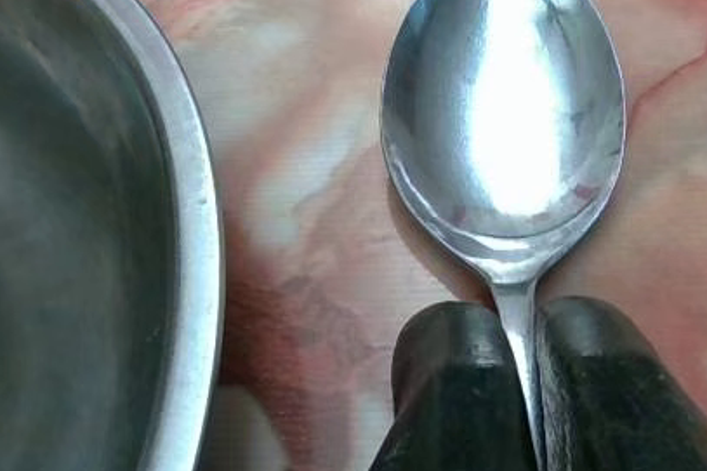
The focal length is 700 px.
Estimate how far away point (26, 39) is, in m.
0.12
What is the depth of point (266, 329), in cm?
10.6
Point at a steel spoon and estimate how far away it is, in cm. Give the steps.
Location: (506, 94)
Edge pixels: (392, 180), (587, 230)
Size in the image = √((587 − 392)² + (230 − 180)²) = 201 px
Real size ≈ 3.3 cm
Distance = focal length × real size ÷ size in the image = 700 × 3.3 ÷ 201 = 11.5 cm
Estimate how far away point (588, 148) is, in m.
0.12
